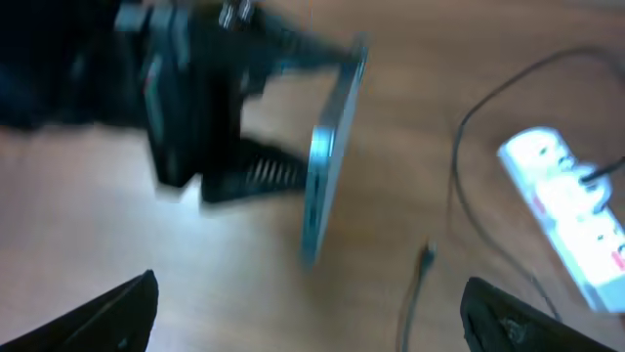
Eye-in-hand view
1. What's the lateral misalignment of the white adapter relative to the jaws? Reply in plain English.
From here, 265 millimetres to the right.
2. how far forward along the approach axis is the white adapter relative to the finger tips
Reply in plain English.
Roughly 213 millimetres.
